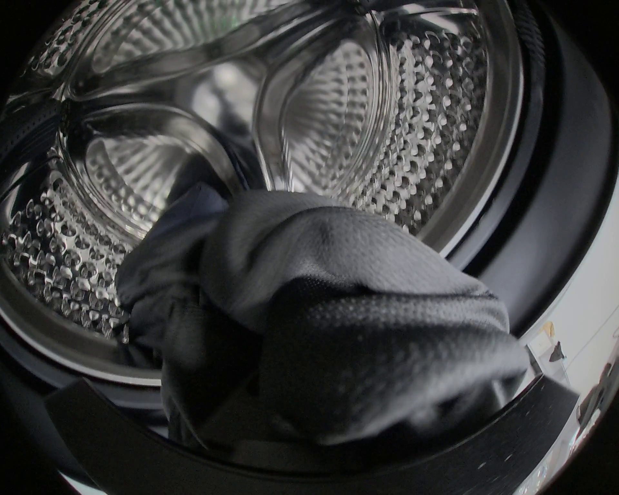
[request] how far is the surface at [286, 93] from the surface at [280, 117] in real life
1: 0.6 in
2: 1.1 in
[reply] 2
[request] Which one is less deep in the scene, the surface at [245, 98] or the surface at [377, 182]?
1: the surface at [245, 98]
2: the surface at [377, 182]
[reply] 1
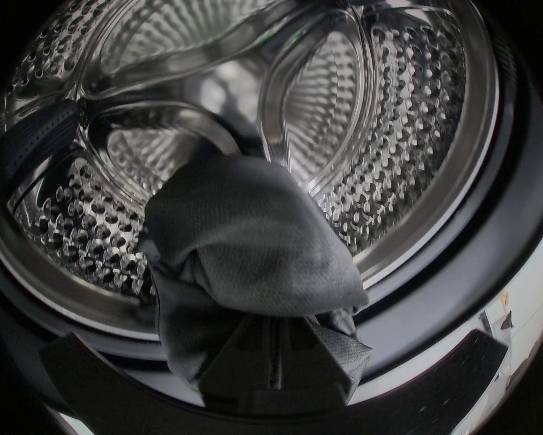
[request] how far is the surface at [182, 97] from the surface at [172, 153] in real life
1: 3.7 in
2: 1.8 in
[reply] 1
[request] Which one is less deep in the scene, the surface at [379, 121] or the surface at [182, 97]?
1: the surface at [379, 121]
2: the surface at [182, 97]
[reply] 2
